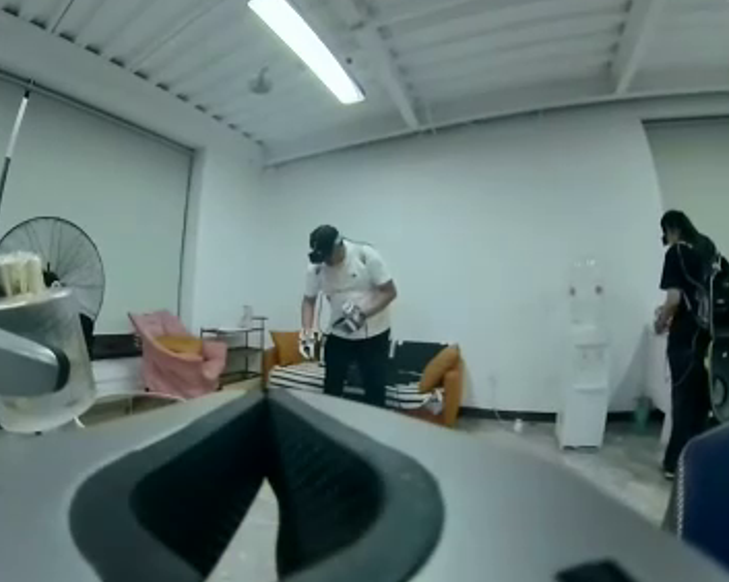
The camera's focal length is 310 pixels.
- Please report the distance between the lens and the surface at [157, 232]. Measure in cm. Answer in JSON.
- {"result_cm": 253.3}
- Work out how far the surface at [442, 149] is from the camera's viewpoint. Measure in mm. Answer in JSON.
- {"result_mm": 3055}
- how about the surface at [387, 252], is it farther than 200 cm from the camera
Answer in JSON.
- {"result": true}
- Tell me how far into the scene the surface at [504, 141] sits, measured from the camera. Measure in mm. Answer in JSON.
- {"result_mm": 2851}
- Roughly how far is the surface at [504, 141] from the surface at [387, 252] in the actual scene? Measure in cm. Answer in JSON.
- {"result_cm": 161.3}
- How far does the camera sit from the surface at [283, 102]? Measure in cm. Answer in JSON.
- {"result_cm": 264.3}
